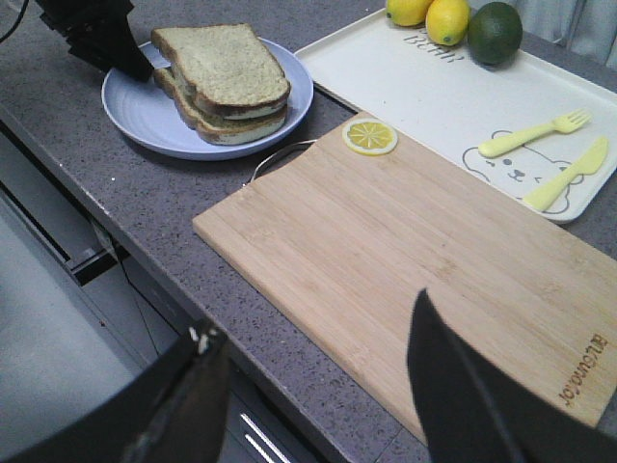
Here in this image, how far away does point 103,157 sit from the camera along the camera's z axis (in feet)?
1.57

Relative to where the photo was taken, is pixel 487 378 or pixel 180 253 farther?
pixel 180 253

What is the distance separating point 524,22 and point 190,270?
24.72 inches

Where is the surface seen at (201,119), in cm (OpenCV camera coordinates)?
(-10.7, -10.5, 49.2)

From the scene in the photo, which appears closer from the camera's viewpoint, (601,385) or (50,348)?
(601,385)

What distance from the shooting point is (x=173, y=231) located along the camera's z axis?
42.5cm

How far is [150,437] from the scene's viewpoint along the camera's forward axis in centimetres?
6.8

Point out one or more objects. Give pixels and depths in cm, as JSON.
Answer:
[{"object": "wooden cutting board", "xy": [405, 251], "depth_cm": 40.5}, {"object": "thick bread", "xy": [219, 61], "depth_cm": 50.2}, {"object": "yellow fork", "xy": [521, 139], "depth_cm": 52.2}, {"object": "white tray", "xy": [423, 92], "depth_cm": 58.5}, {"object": "knife", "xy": [568, 175], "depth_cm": 49.7}, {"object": "sandwich", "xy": [224, 92], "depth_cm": 47.5}]

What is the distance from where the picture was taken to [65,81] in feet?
1.83

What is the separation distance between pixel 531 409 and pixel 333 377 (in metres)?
0.29

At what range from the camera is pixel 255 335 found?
364 mm

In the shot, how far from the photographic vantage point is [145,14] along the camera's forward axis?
2.197 feet

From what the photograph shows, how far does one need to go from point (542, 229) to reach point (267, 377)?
0.28 meters

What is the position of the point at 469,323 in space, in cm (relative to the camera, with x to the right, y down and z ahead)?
(12.5, 7.9, 36.4)

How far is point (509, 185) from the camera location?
0.49 metres

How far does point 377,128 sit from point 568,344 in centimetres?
26.9

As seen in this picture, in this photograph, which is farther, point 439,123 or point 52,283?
point 52,283

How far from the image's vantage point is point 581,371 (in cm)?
34.4
